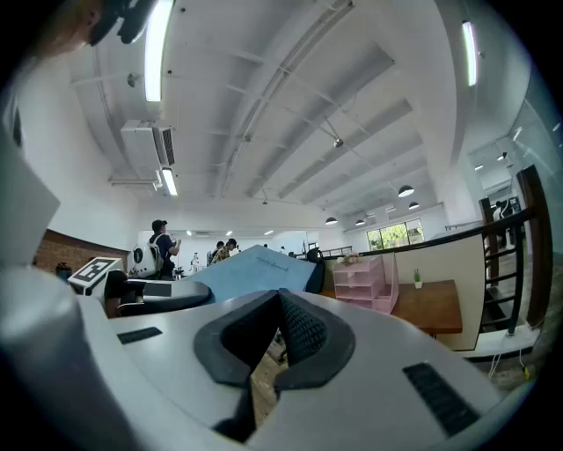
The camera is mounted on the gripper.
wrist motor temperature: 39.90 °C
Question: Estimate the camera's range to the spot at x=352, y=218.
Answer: Estimated at 623 cm.

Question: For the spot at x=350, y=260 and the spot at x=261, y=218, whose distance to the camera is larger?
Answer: I'd go with the spot at x=261, y=218.

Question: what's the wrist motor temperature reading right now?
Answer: 39.90 °C

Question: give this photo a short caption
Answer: gripper view of a bright indoor space

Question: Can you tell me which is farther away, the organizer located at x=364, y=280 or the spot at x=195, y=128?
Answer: The spot at x=195, y=128, it's more distant.

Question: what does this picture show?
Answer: a fisheye view from a gripper looking across a white room with a blue object, a pink set of drawers and some people in the background.

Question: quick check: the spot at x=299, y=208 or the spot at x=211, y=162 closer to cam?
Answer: The spot at x=211, y=162 is in front.

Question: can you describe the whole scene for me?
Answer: it's a wide fisheye view of a white room with ceiling beams and bright lights, with a grey and black gripper in the foreground. past it there's a large blue panel-like object, a pink drawer unit and a small green plant near a brown wooden surface. a few people stand further back on the left, one wearing a cap and a backpack, and there are windows with greenery outside.

